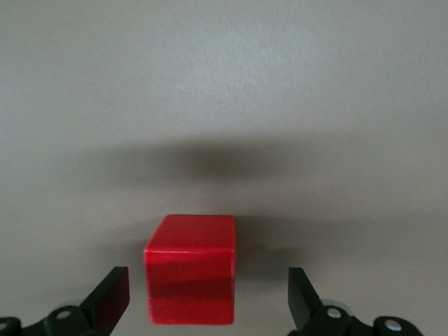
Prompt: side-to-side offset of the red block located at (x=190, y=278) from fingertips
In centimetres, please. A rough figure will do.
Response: 1 cm left to line up with the red block located at (x=190, y=278).

